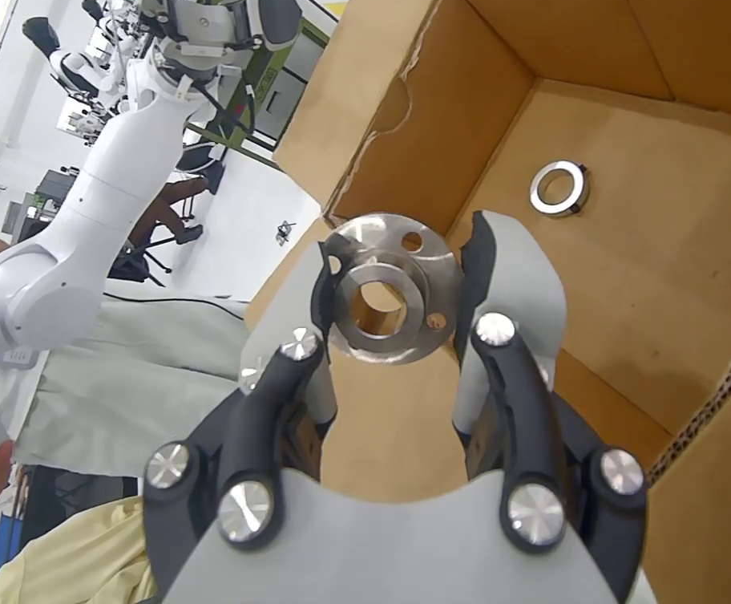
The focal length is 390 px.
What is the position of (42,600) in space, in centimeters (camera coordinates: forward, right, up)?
(99.6, -78.8, -72.7)

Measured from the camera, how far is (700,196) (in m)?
0.244

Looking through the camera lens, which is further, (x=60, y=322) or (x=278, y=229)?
(x=278, y=229)

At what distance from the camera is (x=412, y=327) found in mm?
124

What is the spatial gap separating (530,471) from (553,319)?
0.039 meters

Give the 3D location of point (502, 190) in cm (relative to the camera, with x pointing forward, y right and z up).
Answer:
(38.6, 14.3, 11.8)

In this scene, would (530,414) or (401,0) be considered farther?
(401,0)

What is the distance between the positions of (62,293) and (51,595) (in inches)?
39.69

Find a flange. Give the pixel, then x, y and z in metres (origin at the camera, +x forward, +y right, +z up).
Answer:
(421, 281), at (0.122, 0.017, 0.007)

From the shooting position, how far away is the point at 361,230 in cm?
12.7

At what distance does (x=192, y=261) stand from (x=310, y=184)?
3.252 meters

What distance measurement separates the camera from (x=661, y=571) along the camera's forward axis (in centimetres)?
12.9

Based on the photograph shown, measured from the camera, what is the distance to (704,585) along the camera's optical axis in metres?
0.117

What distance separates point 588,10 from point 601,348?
0.247 m

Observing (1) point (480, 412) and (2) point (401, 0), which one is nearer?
(1) point (480, 412)

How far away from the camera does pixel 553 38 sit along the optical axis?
25.8 centimetres

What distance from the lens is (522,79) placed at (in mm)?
353

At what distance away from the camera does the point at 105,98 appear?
8.289 feet
